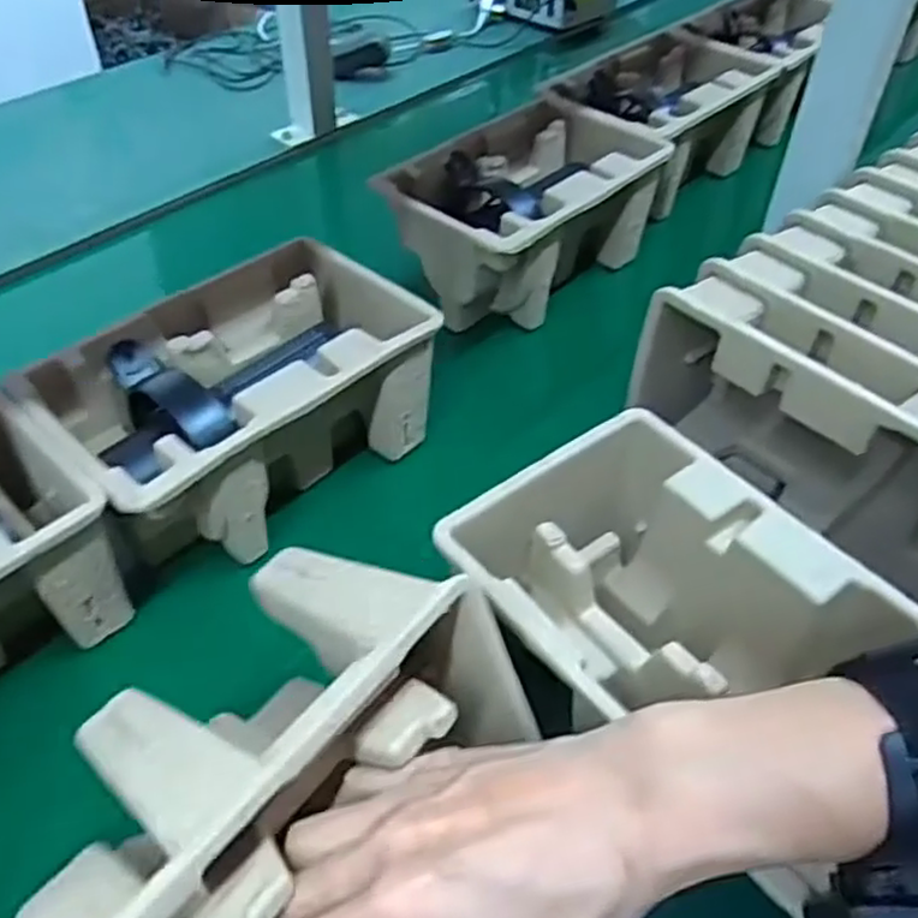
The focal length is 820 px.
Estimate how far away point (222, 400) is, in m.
0.474
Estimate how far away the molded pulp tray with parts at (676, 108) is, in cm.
80.5
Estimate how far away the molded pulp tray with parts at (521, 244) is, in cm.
69.1
